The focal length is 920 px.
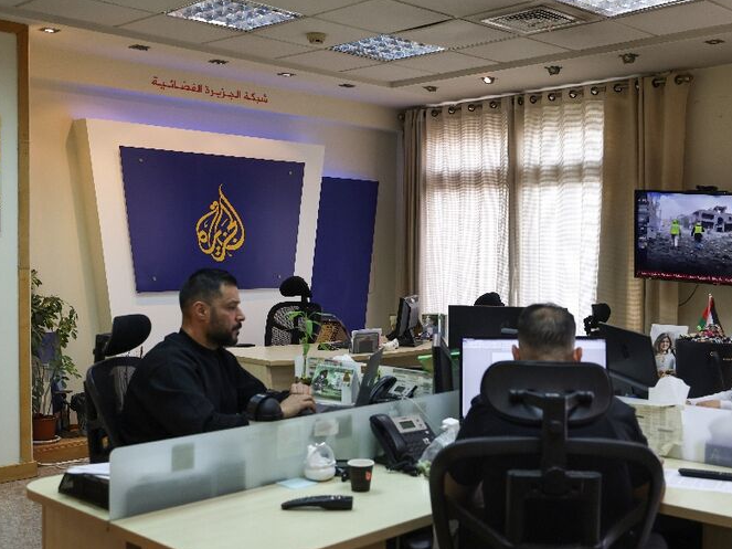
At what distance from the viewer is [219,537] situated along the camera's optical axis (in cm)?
243

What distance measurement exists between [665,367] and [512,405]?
3383mm

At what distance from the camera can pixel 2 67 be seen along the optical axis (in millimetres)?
6001

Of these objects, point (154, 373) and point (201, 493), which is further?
point (154, 373)

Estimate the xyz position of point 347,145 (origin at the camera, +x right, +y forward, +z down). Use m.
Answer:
(-0.19, 9.41, -1.32)

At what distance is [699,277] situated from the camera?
22.7 ft

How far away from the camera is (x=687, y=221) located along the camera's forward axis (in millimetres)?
6915

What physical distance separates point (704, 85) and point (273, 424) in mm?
5618

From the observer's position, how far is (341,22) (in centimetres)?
601

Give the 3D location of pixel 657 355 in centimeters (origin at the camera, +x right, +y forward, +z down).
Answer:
(170, 532, 47)

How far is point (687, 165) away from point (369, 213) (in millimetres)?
3349

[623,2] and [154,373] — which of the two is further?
[623,2]

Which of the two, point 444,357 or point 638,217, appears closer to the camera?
point 444,357

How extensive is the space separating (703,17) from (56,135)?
475cm

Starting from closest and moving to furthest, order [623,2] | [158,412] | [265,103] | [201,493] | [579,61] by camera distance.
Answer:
1. [201,493]
2. [158,412]
3. [623,2]
4. [579,61]
5. [265,103]

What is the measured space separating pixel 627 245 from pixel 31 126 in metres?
4.81

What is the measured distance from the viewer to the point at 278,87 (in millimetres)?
8460

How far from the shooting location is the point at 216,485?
2.81m

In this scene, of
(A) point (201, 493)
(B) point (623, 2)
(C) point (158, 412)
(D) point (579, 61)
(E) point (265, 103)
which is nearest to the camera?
(A) point (201, 493)

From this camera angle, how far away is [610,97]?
7.69 m

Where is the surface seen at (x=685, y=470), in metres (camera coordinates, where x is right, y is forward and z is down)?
(1.08, 3.10, 0.66)

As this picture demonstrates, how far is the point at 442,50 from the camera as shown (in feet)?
22.5

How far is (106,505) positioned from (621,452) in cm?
146
